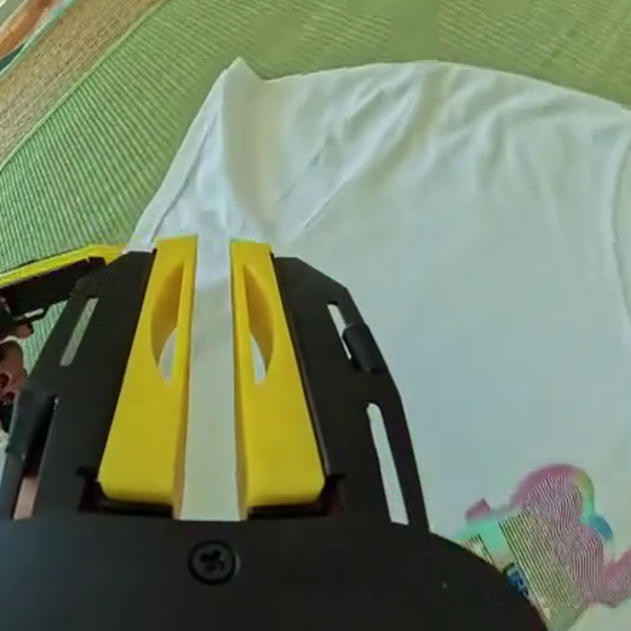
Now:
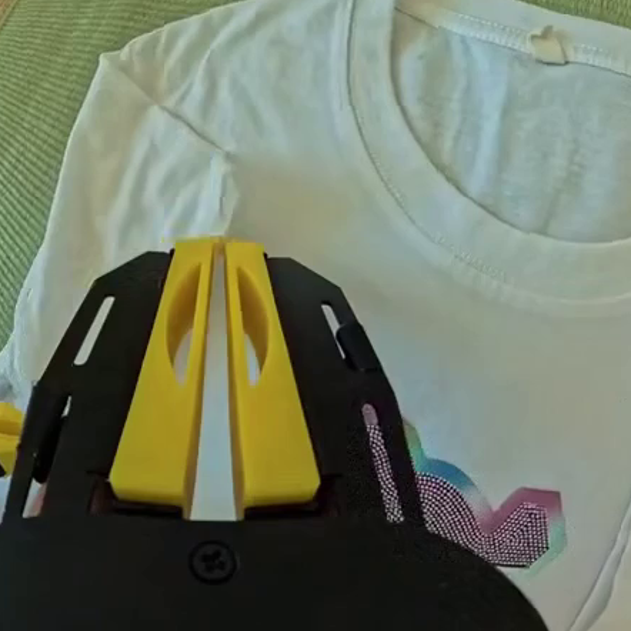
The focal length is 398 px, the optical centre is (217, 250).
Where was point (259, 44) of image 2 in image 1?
[546, 130]
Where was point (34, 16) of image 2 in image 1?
out of view
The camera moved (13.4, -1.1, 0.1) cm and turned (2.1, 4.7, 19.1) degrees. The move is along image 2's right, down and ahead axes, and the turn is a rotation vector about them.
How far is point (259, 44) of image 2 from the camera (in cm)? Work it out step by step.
Same point in image 1: (546, 130)
Lens distortion: too large to triangulate
Depth by eye ≈ 21.4 cm
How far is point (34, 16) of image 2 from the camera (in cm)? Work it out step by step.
Same point in image 1: out of view, so can't triangulate
Depth by eye ≈ 41.9 cm
